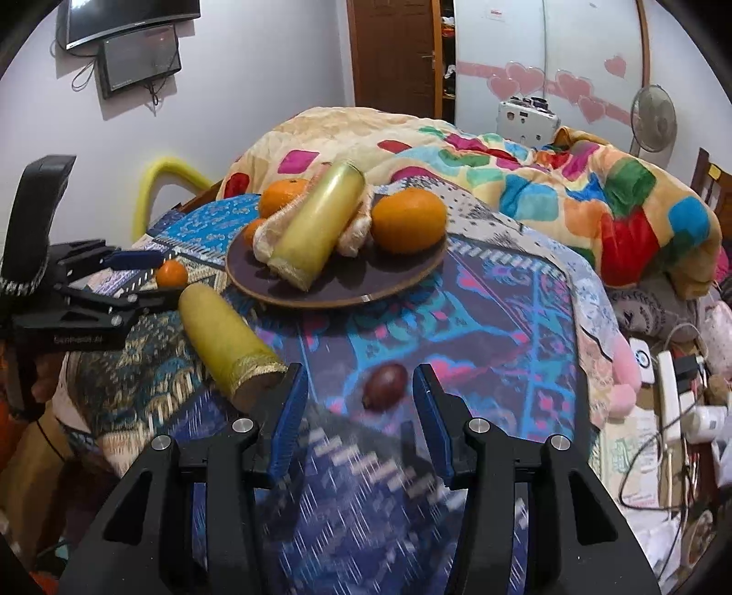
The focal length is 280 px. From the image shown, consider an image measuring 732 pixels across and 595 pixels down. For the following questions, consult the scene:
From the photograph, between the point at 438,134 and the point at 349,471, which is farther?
the point at 438,134

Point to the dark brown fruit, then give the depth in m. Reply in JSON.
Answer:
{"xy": [385, 386], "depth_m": 0.142}

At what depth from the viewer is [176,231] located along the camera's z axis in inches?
13.46

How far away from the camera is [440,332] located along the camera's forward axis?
0.18 m

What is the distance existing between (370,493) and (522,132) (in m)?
1.74

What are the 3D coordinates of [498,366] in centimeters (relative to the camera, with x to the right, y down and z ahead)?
(8.7, 3.9, 15.6)

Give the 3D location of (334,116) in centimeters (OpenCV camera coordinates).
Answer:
(-7.0, -55.7, 70.7)

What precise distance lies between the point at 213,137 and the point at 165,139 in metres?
0.31

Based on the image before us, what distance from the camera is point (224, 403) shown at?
0.483 feet

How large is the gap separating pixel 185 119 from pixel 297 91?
3.396 ft

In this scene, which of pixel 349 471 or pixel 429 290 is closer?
pixel 349 471

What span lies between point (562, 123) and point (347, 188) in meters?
2.00

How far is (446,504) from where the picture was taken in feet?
0.34

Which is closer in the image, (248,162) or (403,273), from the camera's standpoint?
(403,273)

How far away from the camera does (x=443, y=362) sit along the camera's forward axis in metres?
0.16

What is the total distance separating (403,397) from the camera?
0.15 metres

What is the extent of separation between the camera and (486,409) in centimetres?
13.7

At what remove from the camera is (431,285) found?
21.4cm
